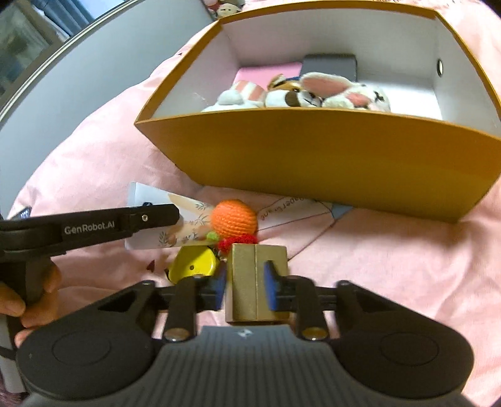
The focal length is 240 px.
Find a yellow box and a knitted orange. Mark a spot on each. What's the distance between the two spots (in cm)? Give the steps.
Yellow box: pixel (428, 158), depth: about 10.9 cm
Knitted orange: pixel (232, 219), depth: about 20.4 cm
Gap in the image plane: about 13.0 cm
Depth gap = 20.4 - 10.9 = 9.5 cm
Distance = sqrt(gap in the image plane^2 + depth gap^2) = sqrt(13.0^2 + 9.5^2) = 16.1 cm
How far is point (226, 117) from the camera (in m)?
0.15
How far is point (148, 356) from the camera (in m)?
0.05
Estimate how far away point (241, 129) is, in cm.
15.5
